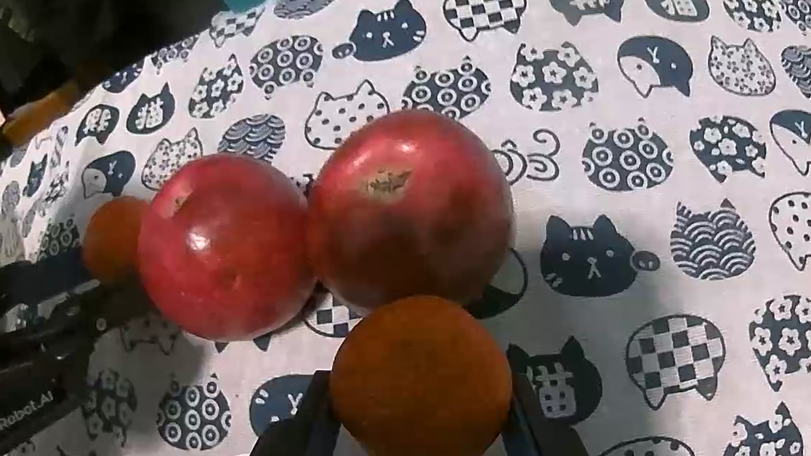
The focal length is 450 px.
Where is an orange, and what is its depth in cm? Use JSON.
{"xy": [419, 382], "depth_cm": 9.5}
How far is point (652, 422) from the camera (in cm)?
13.8
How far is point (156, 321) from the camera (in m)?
0.19
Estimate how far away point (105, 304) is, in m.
0.14
